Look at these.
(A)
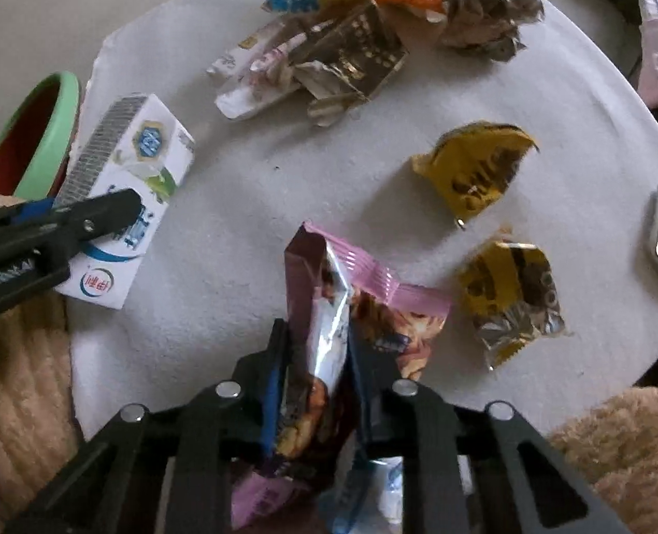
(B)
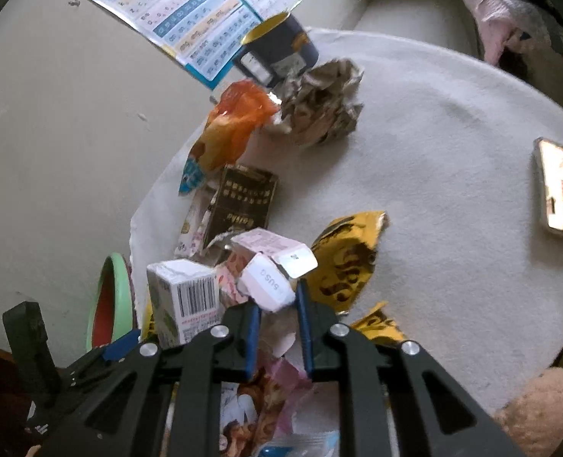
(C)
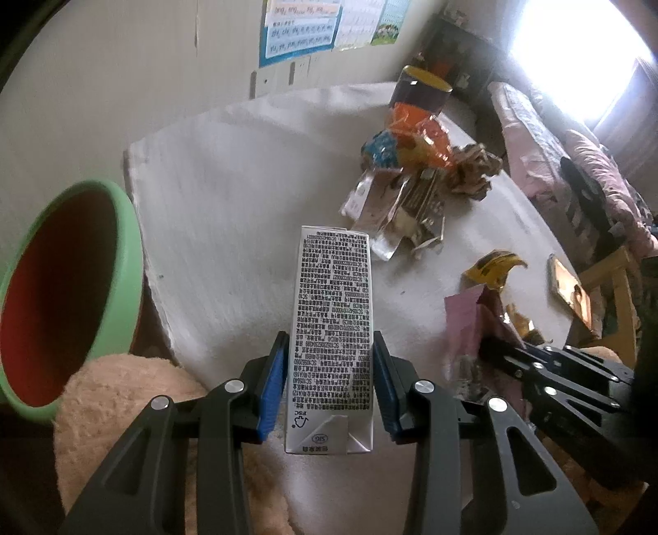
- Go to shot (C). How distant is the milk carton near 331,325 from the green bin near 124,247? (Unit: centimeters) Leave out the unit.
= 16.3
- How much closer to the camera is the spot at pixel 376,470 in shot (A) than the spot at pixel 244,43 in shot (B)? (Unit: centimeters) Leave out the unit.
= 15.6
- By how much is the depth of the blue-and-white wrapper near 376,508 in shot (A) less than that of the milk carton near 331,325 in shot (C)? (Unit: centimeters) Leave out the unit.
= 3.8
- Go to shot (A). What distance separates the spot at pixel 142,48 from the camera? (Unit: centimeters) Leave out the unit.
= 23.5
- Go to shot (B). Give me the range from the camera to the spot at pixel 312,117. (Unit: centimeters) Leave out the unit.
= 17.2
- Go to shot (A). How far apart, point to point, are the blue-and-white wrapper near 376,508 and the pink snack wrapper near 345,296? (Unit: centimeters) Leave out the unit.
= 6.9
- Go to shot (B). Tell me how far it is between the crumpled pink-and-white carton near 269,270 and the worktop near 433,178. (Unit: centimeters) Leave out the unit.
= 12.9
